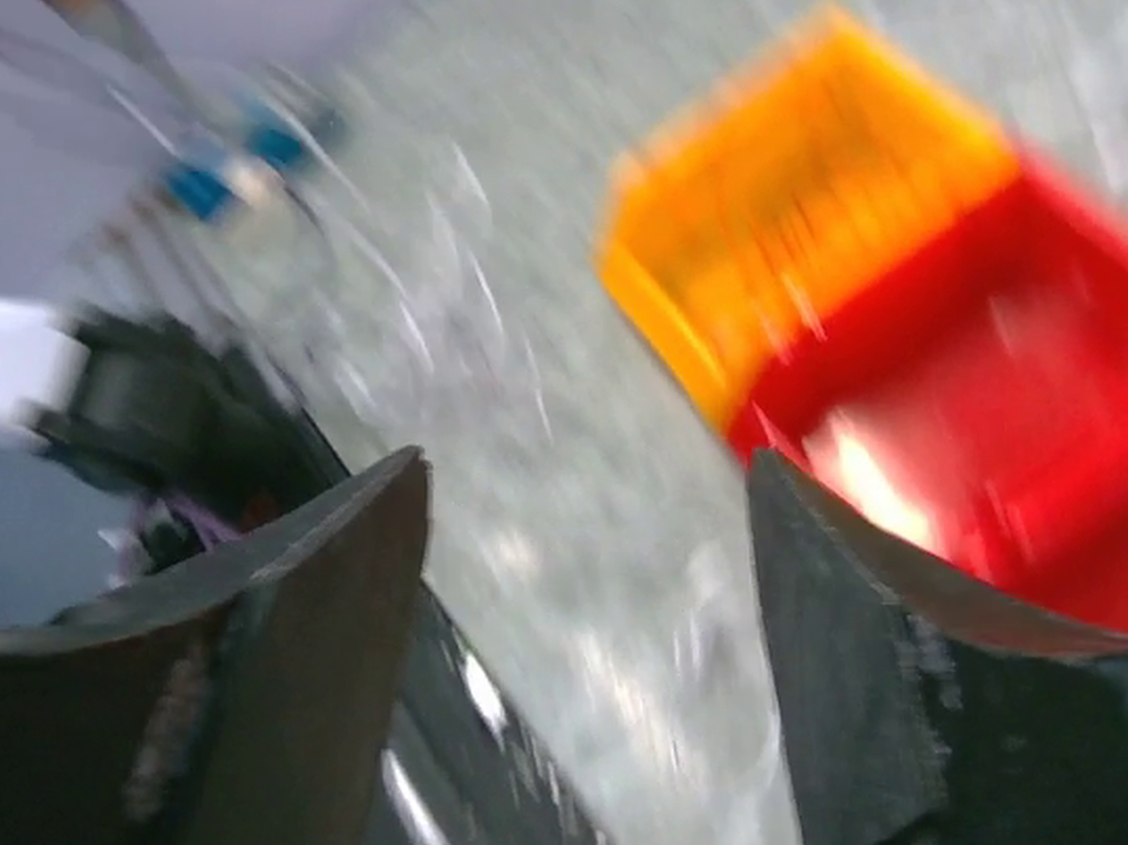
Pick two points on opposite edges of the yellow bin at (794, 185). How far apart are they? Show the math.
Real span ≈ 18.2 cm
Opposite edges: (635, 325), (922, 75)
Span in pixels = sqrt((922 - 635)^2 + (325 - 75)^2) = 381 px
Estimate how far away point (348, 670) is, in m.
0.106
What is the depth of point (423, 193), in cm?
57.3
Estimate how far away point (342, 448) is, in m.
0.509
